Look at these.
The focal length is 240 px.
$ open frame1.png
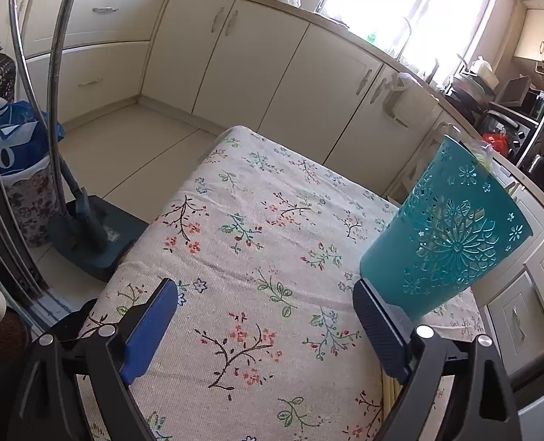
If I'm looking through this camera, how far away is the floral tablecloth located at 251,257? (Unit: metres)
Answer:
0.189
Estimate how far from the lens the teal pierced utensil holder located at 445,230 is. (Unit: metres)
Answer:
0.152
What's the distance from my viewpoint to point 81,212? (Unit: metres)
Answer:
0.421
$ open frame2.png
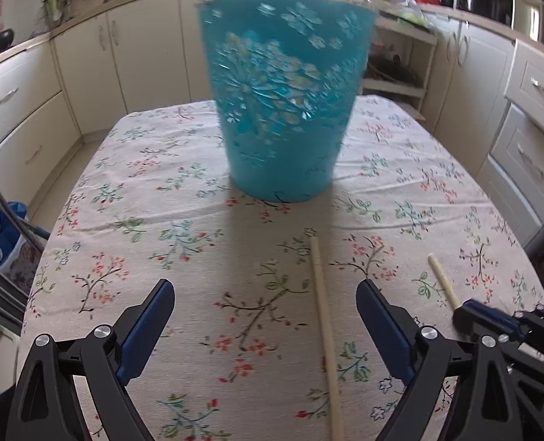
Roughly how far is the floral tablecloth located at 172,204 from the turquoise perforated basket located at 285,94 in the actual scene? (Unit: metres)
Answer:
0.135
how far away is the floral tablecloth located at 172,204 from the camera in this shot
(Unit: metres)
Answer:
0.201
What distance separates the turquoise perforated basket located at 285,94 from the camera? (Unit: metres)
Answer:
0.129
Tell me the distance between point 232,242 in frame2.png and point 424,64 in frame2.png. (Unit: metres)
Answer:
1.225
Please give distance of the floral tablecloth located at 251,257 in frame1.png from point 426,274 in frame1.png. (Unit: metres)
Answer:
0.149
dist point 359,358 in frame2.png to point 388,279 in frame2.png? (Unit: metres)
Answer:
0.062
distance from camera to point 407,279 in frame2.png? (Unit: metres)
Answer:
0.156
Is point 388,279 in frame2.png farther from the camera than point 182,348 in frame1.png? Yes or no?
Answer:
Yes.
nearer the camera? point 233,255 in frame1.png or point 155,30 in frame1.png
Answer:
point 233,255 in frame1.png
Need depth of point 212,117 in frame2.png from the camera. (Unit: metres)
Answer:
0.314
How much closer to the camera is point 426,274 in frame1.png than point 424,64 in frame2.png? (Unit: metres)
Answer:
0.621
